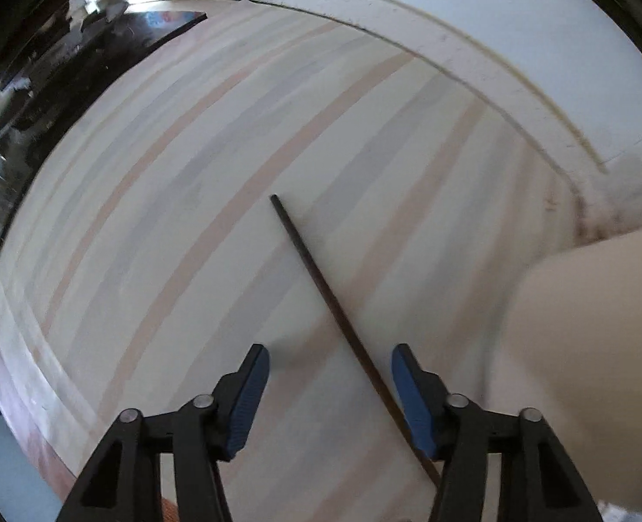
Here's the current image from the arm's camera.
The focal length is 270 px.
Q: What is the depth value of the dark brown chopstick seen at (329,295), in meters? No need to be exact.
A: 0.12
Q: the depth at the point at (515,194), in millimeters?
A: 137
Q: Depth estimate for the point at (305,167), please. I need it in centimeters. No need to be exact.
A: 13
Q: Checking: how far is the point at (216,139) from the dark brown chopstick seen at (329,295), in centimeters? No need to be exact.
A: 11
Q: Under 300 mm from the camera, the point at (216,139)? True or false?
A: True.
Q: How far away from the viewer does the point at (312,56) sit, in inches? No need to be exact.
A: 6
